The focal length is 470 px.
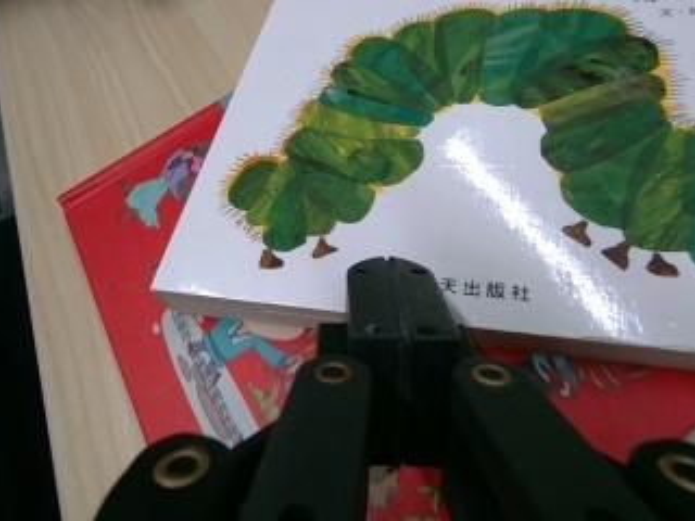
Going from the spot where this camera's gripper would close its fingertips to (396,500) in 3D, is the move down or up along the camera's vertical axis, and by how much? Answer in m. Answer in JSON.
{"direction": "down", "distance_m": 0.046}

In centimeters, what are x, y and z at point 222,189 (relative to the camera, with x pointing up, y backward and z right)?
(2.1, -14.1, -3.8)

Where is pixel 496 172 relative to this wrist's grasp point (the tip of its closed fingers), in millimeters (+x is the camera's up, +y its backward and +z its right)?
(29, -9, 31)

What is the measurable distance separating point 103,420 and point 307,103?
0.119 metres

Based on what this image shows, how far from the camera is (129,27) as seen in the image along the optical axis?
0.246 meters

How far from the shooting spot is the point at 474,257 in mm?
103

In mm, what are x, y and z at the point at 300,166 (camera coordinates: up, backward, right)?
(28, -141, -14)

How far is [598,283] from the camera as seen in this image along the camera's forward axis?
9.5cm

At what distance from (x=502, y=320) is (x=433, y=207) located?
36 millimetres

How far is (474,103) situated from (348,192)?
0.050 m

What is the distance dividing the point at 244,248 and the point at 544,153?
8.1 centimetres

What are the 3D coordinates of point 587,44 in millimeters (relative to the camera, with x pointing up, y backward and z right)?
(68, -149, 76)

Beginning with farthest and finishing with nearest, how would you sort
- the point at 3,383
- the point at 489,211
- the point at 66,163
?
the point at 3,383 → the point at 66,163 → the point at 489,211

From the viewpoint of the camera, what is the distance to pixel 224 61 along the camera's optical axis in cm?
21.3

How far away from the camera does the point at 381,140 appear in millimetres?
141

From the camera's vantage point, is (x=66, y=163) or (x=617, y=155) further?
(x=66, y=163)

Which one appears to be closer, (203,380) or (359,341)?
(359,341)

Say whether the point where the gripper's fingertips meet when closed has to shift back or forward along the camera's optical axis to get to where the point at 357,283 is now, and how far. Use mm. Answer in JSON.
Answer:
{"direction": "back", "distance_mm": 22}

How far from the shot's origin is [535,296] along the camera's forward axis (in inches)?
3.76

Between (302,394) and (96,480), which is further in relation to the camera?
(96,480)

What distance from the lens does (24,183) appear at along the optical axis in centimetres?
19.6

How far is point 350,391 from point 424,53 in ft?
0.454

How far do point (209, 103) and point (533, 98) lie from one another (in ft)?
0.428

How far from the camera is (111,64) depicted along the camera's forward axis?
0.757ft

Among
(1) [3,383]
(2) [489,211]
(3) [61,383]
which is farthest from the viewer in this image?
(1) [3,383]

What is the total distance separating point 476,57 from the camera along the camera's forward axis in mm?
159

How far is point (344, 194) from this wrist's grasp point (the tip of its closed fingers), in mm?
30
